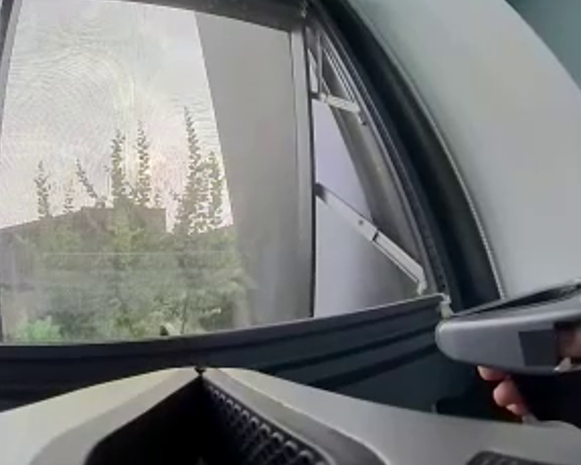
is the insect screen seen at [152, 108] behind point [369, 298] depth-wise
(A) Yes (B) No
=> (B) No
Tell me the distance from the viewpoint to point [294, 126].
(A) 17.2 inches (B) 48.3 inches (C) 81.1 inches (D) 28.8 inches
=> (D) 28.8 inches
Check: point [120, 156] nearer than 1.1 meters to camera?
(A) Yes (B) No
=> (A) Yes
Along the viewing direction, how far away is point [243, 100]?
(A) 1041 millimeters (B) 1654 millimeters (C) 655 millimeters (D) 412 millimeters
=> (C) 655 millimeters
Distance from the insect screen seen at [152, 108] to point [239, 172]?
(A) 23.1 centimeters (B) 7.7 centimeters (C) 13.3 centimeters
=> (A) 23.1 centimeters
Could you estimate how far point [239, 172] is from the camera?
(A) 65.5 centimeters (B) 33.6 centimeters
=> (A) 65.5 centimeters
